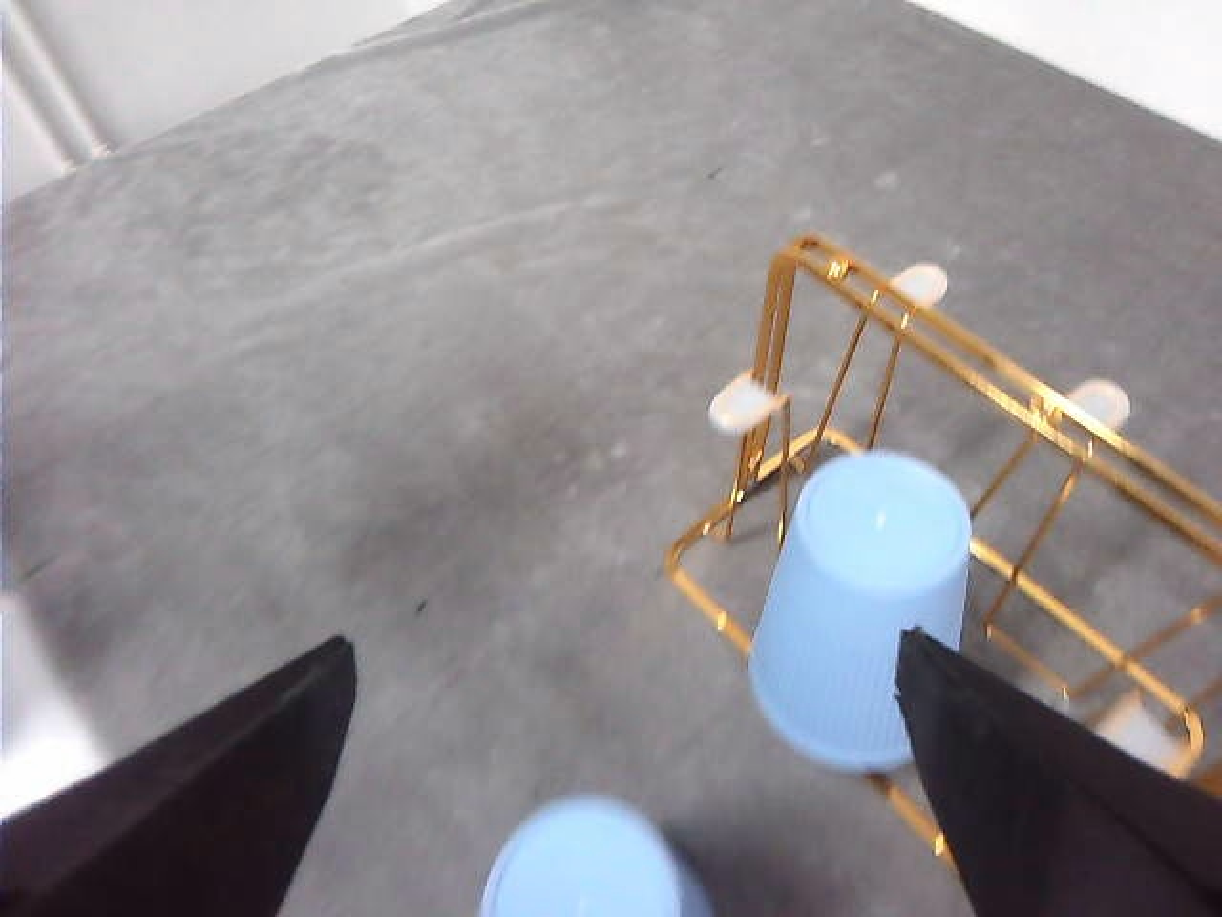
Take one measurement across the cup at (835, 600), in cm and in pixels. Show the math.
Actual size ≈ 6.6 cm
Endpoints: (771, 579), (956, 640)
Size in the image = sqrt((956 - 771)^2 + (640 - 579)^2) = 195 px
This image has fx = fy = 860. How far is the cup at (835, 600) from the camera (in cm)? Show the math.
Distance from the camera = focal length * actual size / size in the image = 860 * 6.6 / 195 = 29.1 cm
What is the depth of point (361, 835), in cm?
37.7
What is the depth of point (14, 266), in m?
0.605
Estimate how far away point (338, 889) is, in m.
0.365
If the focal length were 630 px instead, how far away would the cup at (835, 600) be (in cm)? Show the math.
Distance from the camera = focal length * actual size / size in the image = 630 * 6.6 / 195 = 21.3 cm
